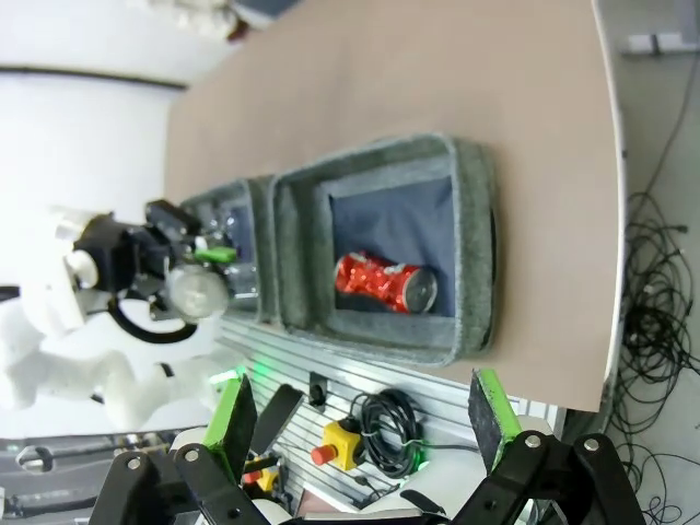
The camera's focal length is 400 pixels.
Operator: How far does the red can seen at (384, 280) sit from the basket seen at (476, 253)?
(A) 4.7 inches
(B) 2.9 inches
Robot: A
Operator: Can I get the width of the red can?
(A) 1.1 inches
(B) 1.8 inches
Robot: B
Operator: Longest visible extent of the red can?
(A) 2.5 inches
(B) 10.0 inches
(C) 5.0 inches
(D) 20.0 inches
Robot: C
